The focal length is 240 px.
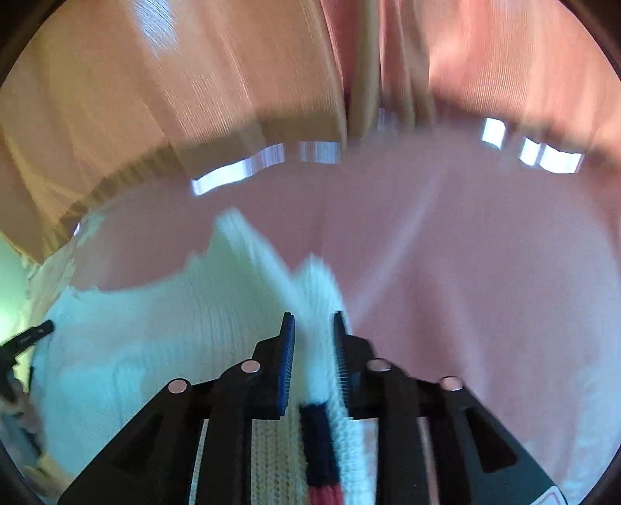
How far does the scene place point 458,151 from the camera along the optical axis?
0.901 feet

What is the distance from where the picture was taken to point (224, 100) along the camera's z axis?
248mm

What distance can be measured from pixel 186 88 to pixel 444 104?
399mm

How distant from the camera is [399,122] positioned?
32.8cm

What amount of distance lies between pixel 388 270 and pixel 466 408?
14.8 centimetres

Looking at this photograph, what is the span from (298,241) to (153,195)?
355mm

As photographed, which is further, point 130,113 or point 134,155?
point 134,155

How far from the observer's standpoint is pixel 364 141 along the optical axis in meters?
0.317

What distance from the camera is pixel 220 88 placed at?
0.233m

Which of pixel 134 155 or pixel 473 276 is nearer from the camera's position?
pixel 473 276

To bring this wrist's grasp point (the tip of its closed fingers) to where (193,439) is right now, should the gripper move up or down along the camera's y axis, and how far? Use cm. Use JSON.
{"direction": "down", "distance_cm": 1.8}

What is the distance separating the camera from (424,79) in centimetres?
25.0

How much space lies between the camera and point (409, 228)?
0.213 meters

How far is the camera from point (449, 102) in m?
0.289

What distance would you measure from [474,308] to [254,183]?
0.305m

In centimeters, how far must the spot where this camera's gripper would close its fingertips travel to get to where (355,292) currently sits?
7.1

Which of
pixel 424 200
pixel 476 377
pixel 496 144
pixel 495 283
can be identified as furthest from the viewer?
pixel 496 144

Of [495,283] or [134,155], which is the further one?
[134,155]

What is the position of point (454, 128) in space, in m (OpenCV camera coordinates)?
(0.249, -0.233, 0.309)

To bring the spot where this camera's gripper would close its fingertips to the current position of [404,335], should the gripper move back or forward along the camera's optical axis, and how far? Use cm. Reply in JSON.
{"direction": "forward", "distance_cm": 3.1}

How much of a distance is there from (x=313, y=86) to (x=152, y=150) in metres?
0.308

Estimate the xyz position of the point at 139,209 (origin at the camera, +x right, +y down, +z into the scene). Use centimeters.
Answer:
(-33.9, -10.8, 37.8)

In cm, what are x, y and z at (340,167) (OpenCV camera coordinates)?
(4.0, -12.6, 29.5)

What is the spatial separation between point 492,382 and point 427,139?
1.102 feet

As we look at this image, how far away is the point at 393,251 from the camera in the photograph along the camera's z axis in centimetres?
20.3

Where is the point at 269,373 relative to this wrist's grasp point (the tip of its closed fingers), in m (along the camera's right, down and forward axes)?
(-0.015, 0.002, -0.052)

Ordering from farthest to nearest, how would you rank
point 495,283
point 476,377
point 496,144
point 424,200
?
point 496,144 → point 424,200 → point 495,283 → point 476,377
